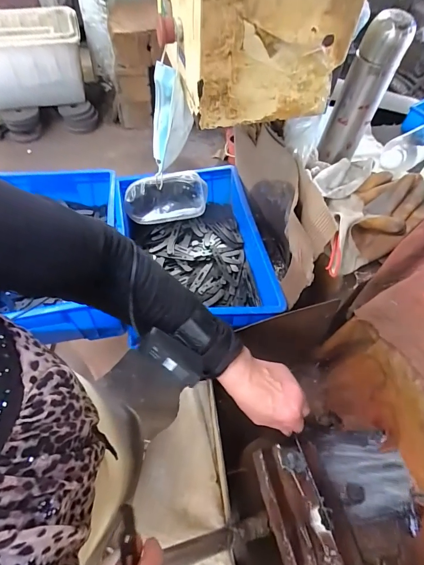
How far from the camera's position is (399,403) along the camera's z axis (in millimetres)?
438

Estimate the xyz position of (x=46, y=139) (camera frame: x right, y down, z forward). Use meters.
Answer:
(-1.021, -0.884, 2.032)

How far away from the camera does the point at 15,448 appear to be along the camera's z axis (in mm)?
207

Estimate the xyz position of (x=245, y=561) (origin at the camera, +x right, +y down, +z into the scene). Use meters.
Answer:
(0.038, 0.323, 0.400)

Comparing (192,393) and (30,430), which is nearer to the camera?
(30,430)

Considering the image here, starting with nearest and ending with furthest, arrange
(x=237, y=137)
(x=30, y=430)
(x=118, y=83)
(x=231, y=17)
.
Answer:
(x=30, y=430) < (x=231, y=17) < (x=237, y=137) < (x=118, y=83)

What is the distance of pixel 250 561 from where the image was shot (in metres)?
0.399

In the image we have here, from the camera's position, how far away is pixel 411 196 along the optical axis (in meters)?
0.526

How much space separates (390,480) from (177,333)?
345mm

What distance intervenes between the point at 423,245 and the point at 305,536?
38.5cm

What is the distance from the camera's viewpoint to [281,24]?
38.4 centimetres

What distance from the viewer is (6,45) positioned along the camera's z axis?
1.771m

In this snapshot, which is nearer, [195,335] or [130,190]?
[195,335]

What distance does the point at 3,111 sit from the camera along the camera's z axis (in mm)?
1836

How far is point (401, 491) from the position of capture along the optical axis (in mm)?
437

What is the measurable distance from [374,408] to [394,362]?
10.0 centimetres

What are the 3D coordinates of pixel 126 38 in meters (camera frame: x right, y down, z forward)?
(-0.452, -1.295, 1.749)

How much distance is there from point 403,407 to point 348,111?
1.510 ft

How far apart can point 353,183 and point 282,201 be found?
142 mm

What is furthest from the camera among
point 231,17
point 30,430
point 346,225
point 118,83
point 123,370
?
point 118,83

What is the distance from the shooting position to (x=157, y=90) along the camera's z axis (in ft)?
1.808

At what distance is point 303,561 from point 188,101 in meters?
0.605
